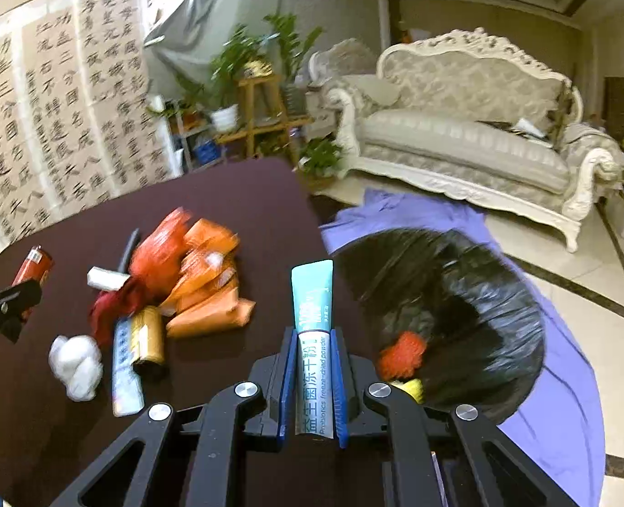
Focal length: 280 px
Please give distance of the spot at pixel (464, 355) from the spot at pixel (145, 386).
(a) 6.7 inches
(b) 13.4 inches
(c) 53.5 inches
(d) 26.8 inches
b
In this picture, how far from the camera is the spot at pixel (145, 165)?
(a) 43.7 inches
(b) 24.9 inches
a
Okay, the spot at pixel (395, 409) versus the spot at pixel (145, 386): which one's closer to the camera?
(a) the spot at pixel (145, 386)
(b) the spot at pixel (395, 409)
b
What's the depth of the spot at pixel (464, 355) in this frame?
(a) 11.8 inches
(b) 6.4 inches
a
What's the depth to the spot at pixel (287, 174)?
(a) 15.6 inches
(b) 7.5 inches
a
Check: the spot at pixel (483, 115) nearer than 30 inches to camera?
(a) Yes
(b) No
b
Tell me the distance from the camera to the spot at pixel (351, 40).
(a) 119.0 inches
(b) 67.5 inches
a
